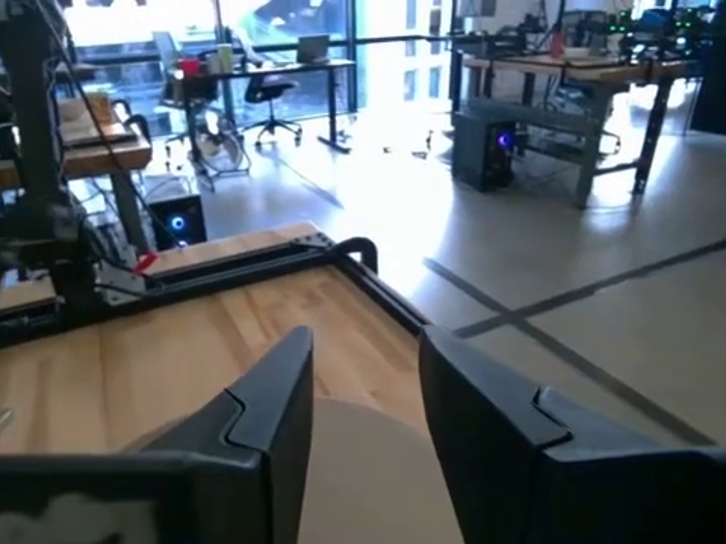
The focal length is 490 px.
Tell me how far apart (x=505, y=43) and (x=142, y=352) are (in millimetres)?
3958

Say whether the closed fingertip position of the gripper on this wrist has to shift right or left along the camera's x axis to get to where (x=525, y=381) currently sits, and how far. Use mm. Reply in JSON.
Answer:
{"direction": "right", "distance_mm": 23}

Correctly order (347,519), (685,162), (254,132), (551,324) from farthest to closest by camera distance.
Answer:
1. (254,132)
2. (685,162)
3. (551,324)
4. (347,519)

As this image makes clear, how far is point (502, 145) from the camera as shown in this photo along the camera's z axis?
3.48 metres

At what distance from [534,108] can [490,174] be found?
516 millimetres

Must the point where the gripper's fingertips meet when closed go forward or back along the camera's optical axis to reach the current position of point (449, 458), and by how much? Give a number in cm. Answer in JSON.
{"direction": "back", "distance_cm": 2.0}

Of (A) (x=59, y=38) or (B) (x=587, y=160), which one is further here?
(B) (x=587, y=160)

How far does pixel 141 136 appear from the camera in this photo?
1602 mm

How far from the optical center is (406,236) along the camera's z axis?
288.1 cm

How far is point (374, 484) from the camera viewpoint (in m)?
0.41

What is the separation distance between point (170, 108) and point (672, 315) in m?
3.84

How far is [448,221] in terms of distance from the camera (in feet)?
10.10

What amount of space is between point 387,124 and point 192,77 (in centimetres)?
195.9

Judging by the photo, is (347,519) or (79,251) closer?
(347,519)

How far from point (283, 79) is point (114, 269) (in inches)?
168.69

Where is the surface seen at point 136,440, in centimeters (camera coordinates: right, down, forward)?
(-21.6, 16.1, 45.5)

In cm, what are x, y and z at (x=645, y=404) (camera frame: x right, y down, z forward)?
(92.9, 43.7, 168.1)

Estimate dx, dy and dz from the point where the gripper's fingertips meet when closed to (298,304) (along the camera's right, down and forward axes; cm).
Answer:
(-9.2, 2.7, 56.3)

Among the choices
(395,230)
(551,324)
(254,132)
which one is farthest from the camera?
(254,132)

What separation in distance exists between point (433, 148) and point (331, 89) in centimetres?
117.6

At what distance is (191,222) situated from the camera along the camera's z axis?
2214 millimetres

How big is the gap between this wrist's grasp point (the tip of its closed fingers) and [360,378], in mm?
437

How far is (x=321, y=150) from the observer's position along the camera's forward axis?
15.199 ft

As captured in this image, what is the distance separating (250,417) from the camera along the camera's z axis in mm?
65

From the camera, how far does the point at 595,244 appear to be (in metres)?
2.77

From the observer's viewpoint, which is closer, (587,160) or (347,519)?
(347,519)

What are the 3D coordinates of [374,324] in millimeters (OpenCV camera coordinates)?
(13, 66, 631)
